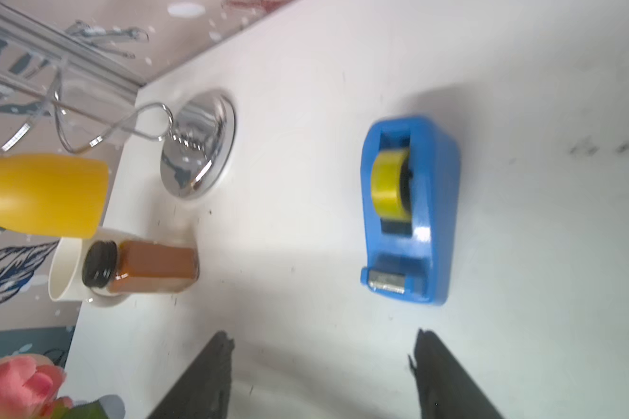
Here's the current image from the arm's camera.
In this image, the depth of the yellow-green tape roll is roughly 20.4 centimetres.
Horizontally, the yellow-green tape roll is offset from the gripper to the right.
